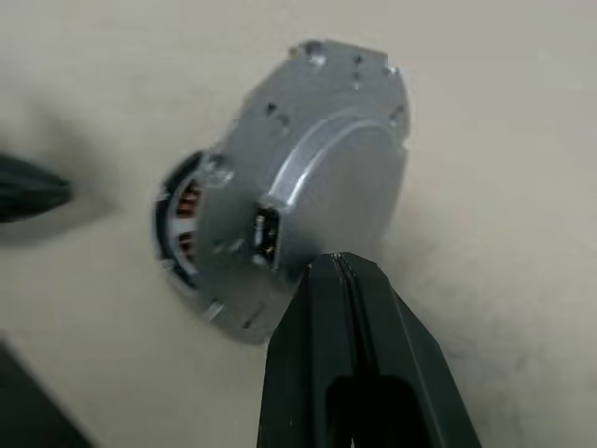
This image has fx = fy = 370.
> Does the lid at [322, 159] fall at a range of less than 2 inches from the camera?
a: Yes b: No
b
> Depth-wise, pixel [28, 206] or pixel [285, 112]: which comes first?
a: pixel [28, 206] b: pixel [285, 112]
b
> The lid at [322, 159] is how far from pixel [76, 184]?
a: 37.2 inches b: 11.1 inches c: 20.4 inches d: 6.1 inches
d
